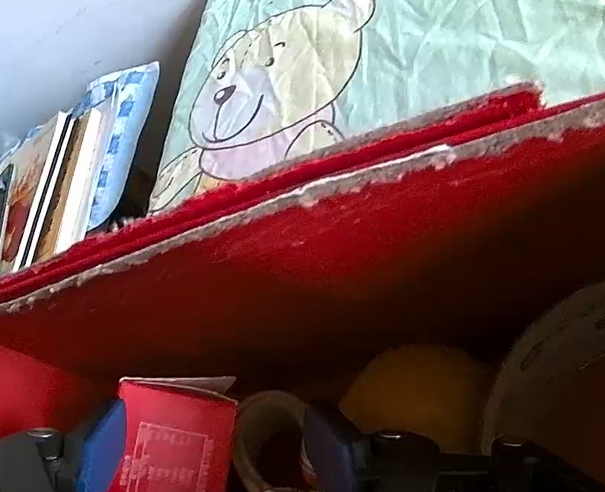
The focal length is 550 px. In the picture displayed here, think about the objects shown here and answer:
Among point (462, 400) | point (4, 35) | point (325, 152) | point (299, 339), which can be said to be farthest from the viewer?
point (4, 35)

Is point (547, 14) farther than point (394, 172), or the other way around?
point (547, 14)

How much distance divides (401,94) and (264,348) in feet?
0.554

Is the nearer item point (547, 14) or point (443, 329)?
point (443, 329)

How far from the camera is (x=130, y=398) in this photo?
0.599 ft

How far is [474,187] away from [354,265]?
0.041 metres

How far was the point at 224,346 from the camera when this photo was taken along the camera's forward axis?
7.78 inches

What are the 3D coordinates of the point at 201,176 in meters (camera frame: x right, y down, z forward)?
(-0.066, -0.046, 0.360)

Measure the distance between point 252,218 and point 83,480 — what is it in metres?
0.064

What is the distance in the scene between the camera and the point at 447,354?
165 millimetres

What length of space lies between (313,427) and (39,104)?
2.283ft

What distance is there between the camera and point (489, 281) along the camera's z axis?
0.140 meters

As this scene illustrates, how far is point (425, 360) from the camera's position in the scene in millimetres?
164

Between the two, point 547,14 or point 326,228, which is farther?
point 547,14

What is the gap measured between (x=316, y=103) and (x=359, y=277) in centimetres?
20.9

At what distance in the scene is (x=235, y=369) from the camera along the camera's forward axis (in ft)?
0.732

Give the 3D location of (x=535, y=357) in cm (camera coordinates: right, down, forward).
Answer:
(6.7, 3.0, 14.6)

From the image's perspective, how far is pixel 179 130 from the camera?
0.405 metres

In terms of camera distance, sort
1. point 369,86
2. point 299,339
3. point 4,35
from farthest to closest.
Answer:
point 4,35, point 369,86, point 299,339

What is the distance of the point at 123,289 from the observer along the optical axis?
0.155 m

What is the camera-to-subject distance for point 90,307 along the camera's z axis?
17.0cm

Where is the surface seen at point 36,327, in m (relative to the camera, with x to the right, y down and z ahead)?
(-0.101, 0.031, 0.193)

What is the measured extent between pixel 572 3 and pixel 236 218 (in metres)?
0.242
